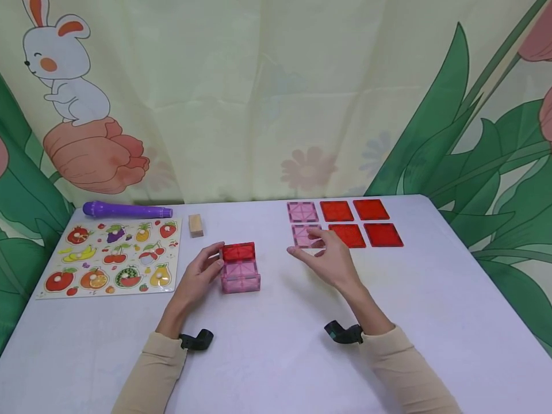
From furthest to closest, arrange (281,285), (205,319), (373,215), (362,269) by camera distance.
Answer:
(373,215)
(362,269)
(281,285)
(205,319)

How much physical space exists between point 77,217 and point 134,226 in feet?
0.58

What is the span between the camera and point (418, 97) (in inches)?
24.18

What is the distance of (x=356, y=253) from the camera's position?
2.251 ft

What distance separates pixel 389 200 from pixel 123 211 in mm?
730

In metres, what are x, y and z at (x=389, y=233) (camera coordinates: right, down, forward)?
(0.281, 0.074, 0.722)

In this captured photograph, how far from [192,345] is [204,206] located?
39.3cm

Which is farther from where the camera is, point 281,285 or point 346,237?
point 346,237

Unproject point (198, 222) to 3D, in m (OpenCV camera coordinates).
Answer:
(-0.197, 0.045, 0.660)

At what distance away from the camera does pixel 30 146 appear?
21.74 inches

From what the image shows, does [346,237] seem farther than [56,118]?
Yes

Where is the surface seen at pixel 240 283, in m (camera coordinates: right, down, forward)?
(-0.073, 0.175, 0.552)

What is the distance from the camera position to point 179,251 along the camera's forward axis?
0.63 meters

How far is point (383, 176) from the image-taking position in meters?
0.78

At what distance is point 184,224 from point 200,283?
0.25 meters

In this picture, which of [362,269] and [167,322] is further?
[362,269]

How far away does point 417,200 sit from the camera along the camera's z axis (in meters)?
0.80

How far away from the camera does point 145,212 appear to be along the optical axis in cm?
67.8

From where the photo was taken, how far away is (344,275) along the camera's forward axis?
472 millimetres

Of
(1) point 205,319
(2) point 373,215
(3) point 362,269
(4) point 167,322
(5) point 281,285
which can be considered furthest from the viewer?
(2) point 373,215

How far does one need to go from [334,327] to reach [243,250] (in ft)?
0.79

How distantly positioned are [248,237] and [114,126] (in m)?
0.42

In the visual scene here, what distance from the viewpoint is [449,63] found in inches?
22.01
